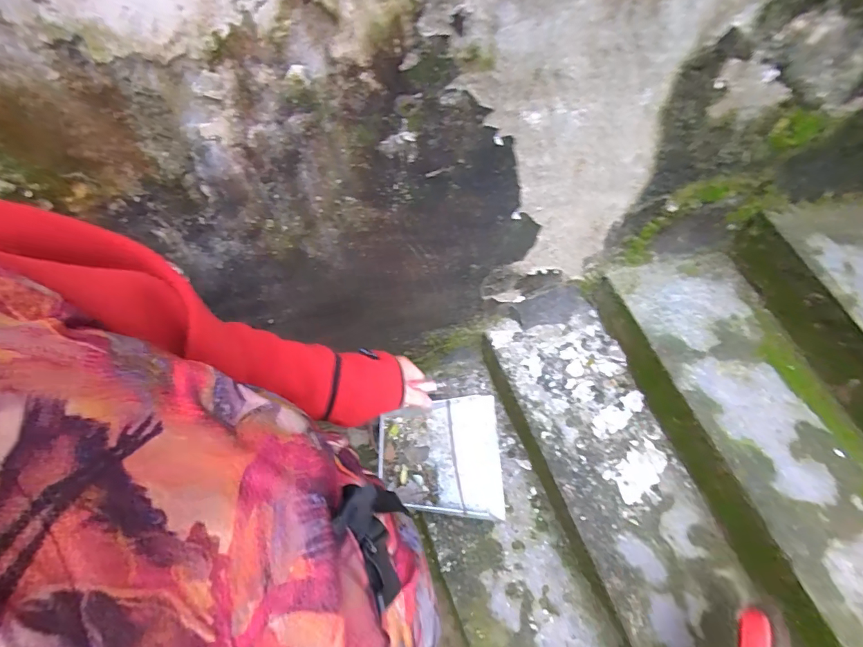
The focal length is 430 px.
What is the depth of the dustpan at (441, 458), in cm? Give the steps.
Edges: (377, 458), (500, 458)
Actual span ≈ 28.9 cm
Span in the image = 500 - 377 = 123 px
Distance from the camera = focal length · actual span / span in the image = 430 · 28.9 / 123 = 101.0 cm
